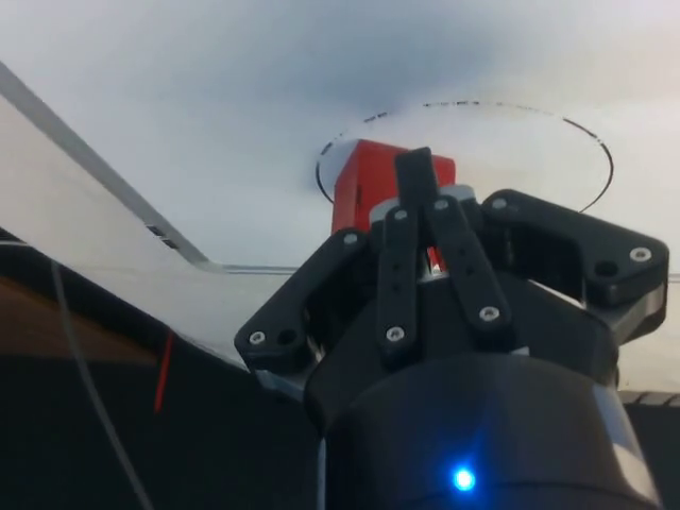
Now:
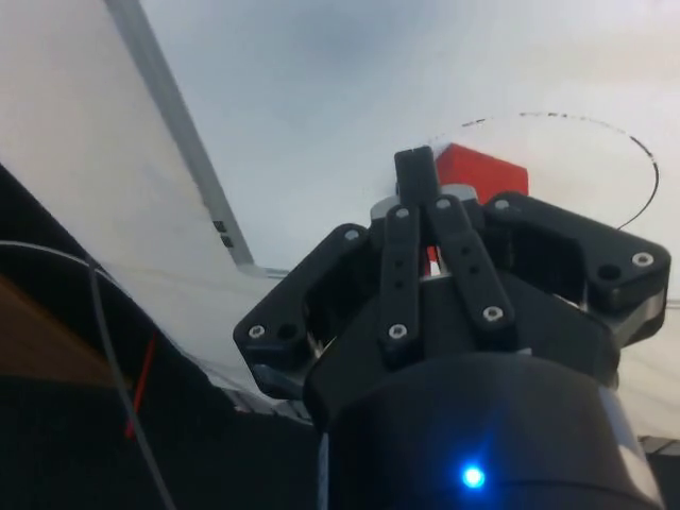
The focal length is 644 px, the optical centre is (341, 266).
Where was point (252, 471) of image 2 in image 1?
[273, 442]
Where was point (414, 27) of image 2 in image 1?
[270, 19]
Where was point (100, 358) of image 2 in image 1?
[114, 339]
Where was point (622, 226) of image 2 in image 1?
[585, 212]
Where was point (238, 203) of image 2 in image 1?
[164, 207]
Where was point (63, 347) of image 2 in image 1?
[74, 332]
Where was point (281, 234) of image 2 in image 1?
[222, 234]
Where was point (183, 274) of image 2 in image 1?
[146, 271]
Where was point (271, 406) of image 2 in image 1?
hidden
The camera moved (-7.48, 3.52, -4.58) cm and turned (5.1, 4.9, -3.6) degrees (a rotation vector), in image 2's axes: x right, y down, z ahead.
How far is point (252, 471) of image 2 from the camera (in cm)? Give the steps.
Match in image 1: (273, 442)
Lens distortion: small
With the camera's turn undone = (273, 442) rotated by (-5.1, -4.9, 3.6) degrees = (201, 502)
Parallax in x = 201 − 252 = -51 px
Pixels from centre = 201 − 341 = -140 px
Depth = (focal length × move right − pixels from centre × move ahead) ÷ parallax = (644 × (-7.48) − (-140) × (-4.58)) ÷ (-51) = (-4817.12 − 641.2) ÷ (-51) = -5458.32 ÷ (-51) = 107.0 cm
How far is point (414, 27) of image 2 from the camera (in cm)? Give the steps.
Match in image 1: (270, 19)
Lens distortion: small
With the camera's turn undone = (270, 19) rotated by (-5.1, -4.9, 3.6) degrees = (230, 75)
Parallax in x = 230 − 414 = -184 px
Pixels from centre = 230 − 341 = -111 px
Depth = (focal length × move right − pixels from centre × move ahead) ÷ parallax = (644 × (-7.48) − (-111) × (-4.58)) ÷ (-184) = (-4817.12 − 508.38) ÷ (-184) = -5325.5 ÷ (-184) = 28.9 cm
